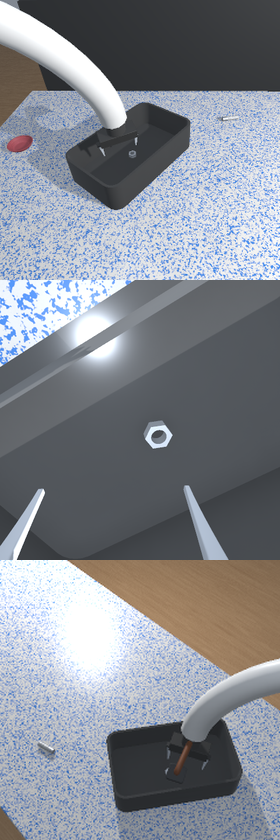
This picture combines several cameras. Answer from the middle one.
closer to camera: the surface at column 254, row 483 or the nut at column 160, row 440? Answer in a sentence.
It's the nut at column 160, row 440.
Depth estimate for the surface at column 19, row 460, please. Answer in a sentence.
It's 15.0 centimetres away.
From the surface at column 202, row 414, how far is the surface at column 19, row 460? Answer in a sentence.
The distance is about 15.8 centimetres.
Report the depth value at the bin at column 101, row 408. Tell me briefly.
Estimated at 14.1 centimetres.
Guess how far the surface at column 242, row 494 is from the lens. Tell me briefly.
Approximately 17.9 centimetres.
